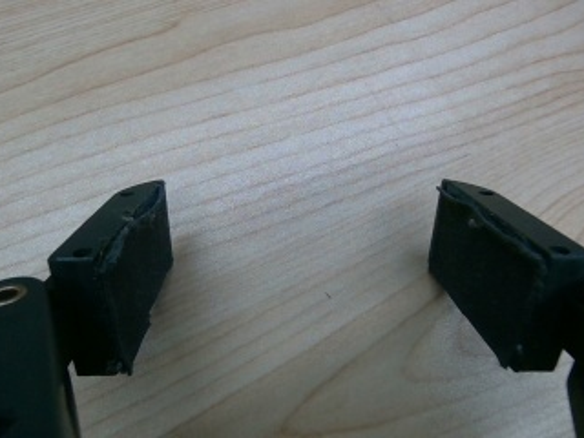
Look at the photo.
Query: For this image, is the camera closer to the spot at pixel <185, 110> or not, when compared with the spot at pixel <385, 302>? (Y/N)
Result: N.
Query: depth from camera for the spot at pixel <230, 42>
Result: About 13.4 centimeters.
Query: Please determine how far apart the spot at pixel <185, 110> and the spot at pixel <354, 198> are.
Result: It comes to 5.9 centimeters.
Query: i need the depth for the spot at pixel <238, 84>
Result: Its depth is about 12.7 centimeters.
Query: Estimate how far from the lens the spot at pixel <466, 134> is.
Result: The depth is 12.4 centimeters.
